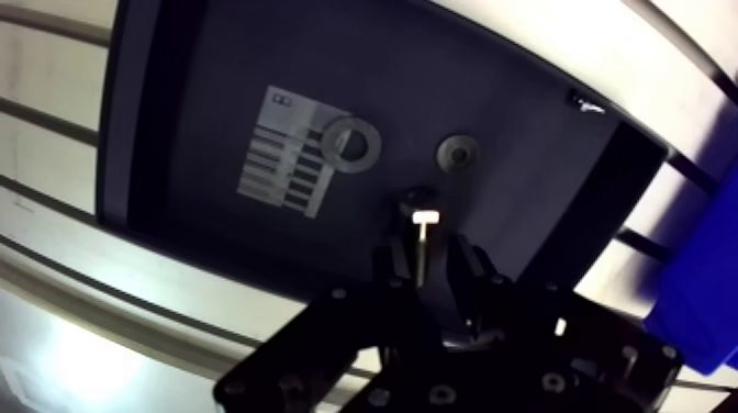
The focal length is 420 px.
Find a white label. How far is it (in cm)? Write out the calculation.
Pixel: (281, 165)
Opposite edges: (251, 139), (322, 161)
Size in the image = sqrt((322 - 251)**2 + (161 - 139)**2) = 74 px
Actual size ~ 3.0 cm
Depth = focal length * actual size / size in the image = 420 * 3.0 / 74 = 17.0 cm
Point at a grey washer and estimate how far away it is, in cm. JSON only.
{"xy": [351, 141], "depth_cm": 16.3}
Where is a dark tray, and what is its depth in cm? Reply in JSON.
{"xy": [154, 132], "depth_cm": 15.1}
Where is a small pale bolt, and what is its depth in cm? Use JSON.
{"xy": [423, 233], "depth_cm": 16.9}
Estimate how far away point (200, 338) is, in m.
0.24
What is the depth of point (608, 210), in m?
0.16
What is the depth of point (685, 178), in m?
0.17
